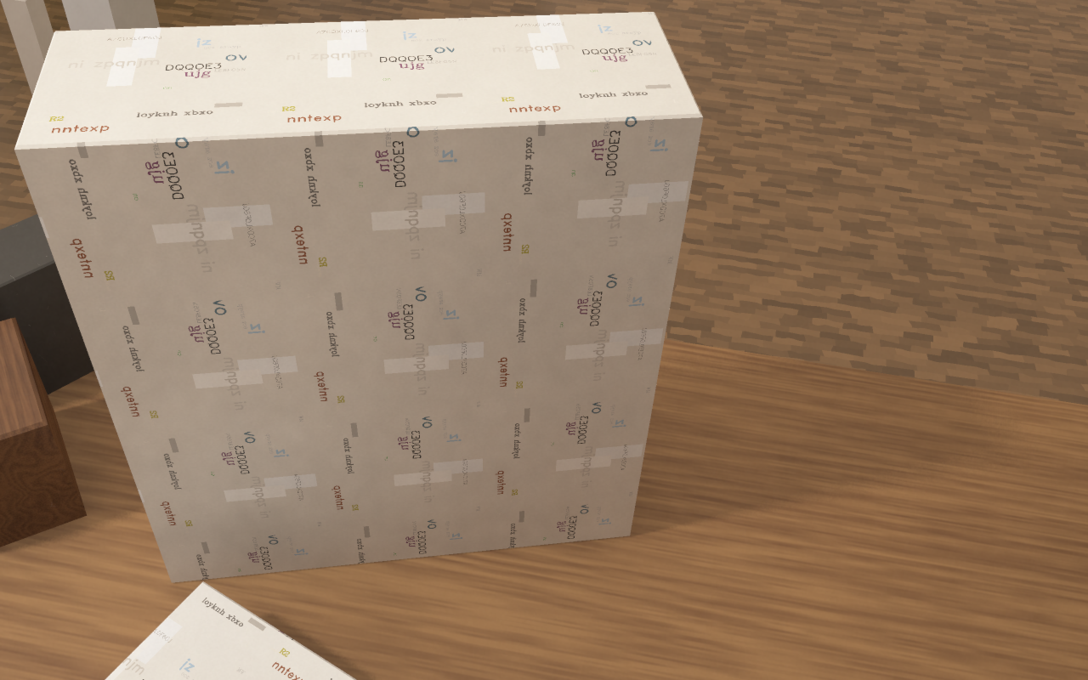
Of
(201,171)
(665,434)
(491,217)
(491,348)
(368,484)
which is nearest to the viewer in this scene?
(201,171)

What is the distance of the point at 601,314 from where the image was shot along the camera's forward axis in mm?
350

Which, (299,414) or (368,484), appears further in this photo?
(368,484)

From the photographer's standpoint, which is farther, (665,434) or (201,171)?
(665,434)

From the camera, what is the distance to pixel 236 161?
28.8 centimetres

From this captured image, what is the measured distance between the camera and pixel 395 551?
425 mm

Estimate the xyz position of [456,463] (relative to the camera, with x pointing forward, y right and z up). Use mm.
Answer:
(392, -32, -46)

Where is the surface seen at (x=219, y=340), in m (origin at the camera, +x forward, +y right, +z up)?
(0.332, -0.101, 0.000)

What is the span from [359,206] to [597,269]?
0.078m

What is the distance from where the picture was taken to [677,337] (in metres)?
1.827

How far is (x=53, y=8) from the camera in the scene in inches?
99.69

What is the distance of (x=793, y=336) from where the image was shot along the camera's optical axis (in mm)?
1843

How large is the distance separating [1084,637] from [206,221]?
363mm

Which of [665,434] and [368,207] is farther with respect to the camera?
[665,434]

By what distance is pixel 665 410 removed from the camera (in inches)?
19.49

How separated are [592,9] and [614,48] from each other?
2.438 meters

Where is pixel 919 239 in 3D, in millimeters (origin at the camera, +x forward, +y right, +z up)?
(2052, 723, 194)

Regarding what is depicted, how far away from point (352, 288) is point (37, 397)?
6.34 inches

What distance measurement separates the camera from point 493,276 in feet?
1.085

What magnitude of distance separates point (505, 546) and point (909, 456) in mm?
189

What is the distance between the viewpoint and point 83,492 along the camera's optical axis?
1.467ft

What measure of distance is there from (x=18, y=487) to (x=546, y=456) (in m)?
0.204

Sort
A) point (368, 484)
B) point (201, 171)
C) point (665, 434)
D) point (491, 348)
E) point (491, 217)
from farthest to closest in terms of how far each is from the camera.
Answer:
point (665, 434), point (368, 484), point (491, 348), point (491, 217), point (201, 171)
